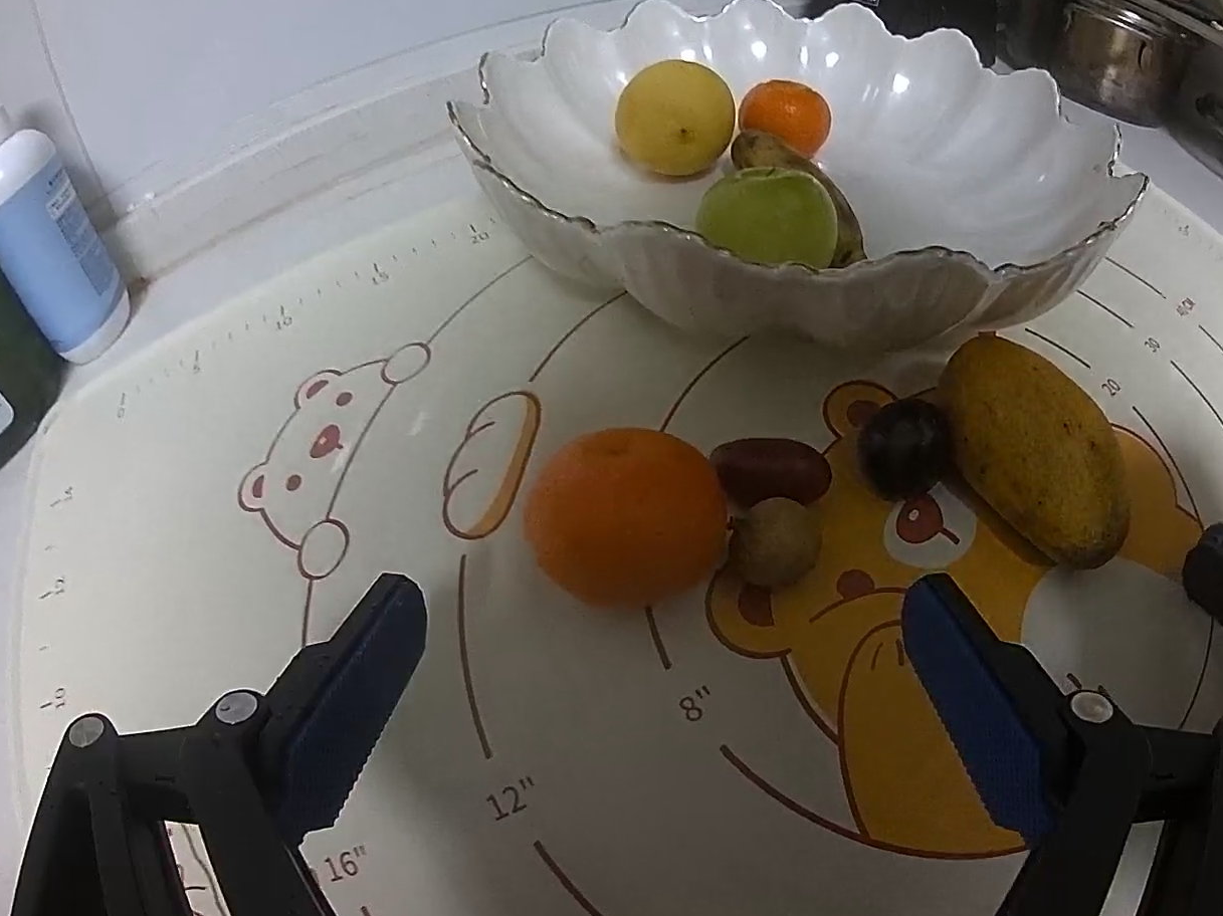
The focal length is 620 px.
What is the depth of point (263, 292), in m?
0.25
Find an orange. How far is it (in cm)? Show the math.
Position in the image: (627, 514)
Endpoints: (523, 518), (729, 518)
Apparent size = 729 - 523 = 206 px
Real size: about 4.7 cm
Distance from the camera = focal length * real size / apparent size = 620 * 4.7 / 206 = 14.1 cm
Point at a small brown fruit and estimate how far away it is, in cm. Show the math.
Position in the image: (775, 541)
Endpoints: (766, 590), (783, 499)
Apparent size = sqrt((783 - 766)^2 + (590 - 499)^2) = 93 px
Real size: about 2.3 cm
Distance from the camera = focal length * real size / apparent size = 620 * 2.3 / 93 = 15.3 cm
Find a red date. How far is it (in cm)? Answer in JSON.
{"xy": [770, 469], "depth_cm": 16.2}
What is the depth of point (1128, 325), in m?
0.22
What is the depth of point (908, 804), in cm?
11.5
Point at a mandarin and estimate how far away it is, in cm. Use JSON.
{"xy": [785, 115], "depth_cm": 26.4}
